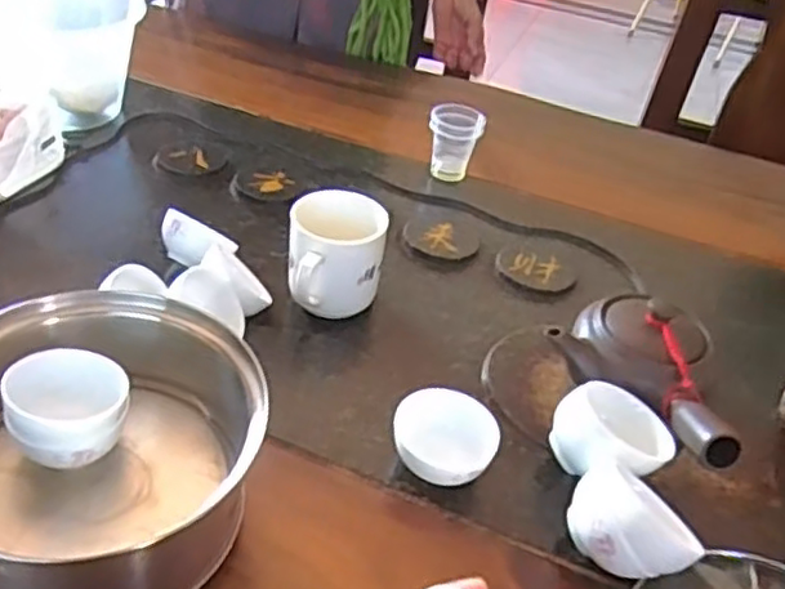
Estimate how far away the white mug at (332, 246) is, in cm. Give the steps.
Endpoints: (338, 189), (338, 319)
True size ≈ 9.8 cm
Size in the image = 319 - 189 = 130 px
Focal length ≈ 790 px
Distance from the camera = focal length × true size / size in the image = 790 × 9.8 / 130 = 59.6 cm
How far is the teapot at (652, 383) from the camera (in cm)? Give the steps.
Endpoints: (545, 328), (739, 458)
True size ≈ 15.4 cm
Size in the image = √((739 - 545)² + (458 - 328)²) = 234 px
Distance from the camera = focal length × true size / size in the image = 790 × 15.4 / 234 = 52.0 cm
